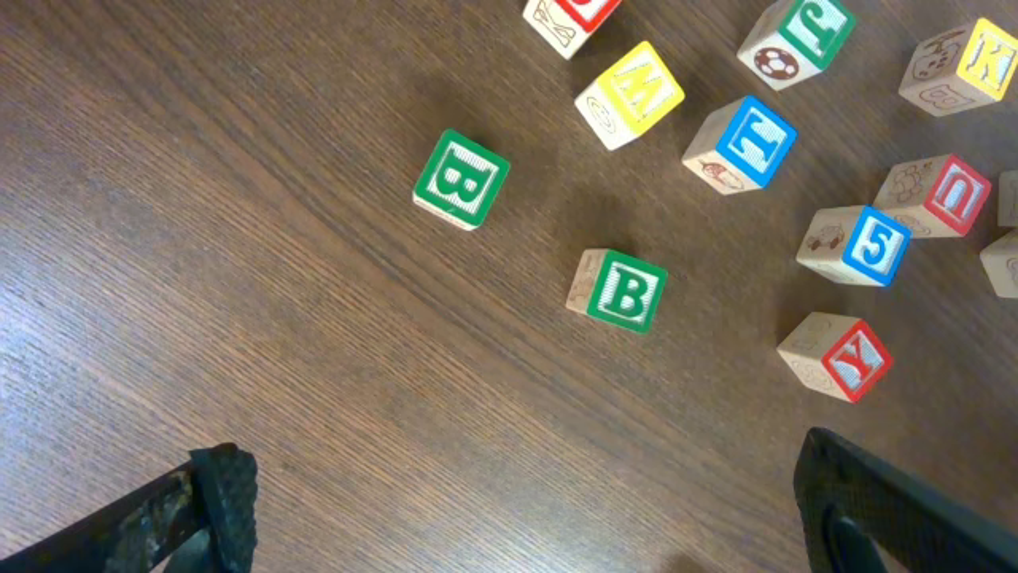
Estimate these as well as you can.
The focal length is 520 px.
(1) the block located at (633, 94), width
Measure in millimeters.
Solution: 28mm
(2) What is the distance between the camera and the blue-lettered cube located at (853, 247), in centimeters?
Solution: 23.8cm
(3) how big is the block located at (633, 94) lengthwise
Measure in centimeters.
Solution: 4.0cm
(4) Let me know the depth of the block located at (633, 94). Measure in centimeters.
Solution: 21.6cm
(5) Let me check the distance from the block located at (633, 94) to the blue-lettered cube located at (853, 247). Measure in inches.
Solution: 5.0in
